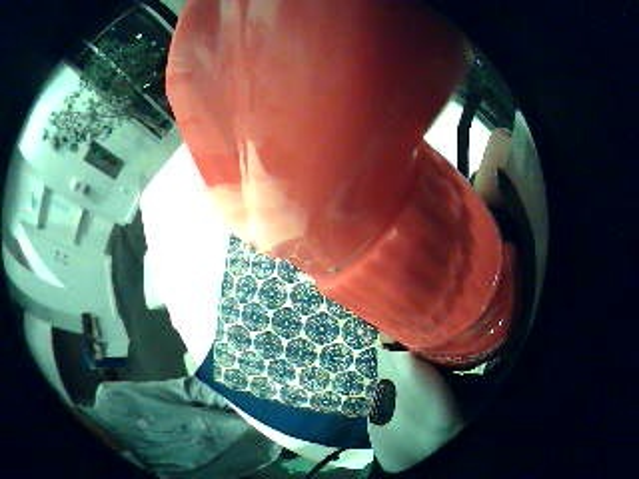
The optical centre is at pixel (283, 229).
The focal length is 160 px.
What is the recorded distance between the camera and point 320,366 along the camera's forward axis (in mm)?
141

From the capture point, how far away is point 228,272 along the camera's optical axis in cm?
23.2

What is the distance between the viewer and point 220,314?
21.1 centimetres

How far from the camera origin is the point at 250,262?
0.224 m

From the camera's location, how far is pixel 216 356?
0.186 metres

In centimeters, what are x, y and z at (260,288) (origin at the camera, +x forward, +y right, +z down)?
(20.4, -3.2, 8.2)

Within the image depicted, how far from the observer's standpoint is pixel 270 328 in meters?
0.180

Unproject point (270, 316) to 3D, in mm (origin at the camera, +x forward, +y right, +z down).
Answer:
(185, -17, 115)

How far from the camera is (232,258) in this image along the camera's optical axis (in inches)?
9.40

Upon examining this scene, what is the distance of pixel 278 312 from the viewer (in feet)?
0.603

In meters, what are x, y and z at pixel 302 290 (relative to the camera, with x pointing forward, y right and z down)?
(0.183, 0.023, 0.077)

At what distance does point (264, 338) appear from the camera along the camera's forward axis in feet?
0.581
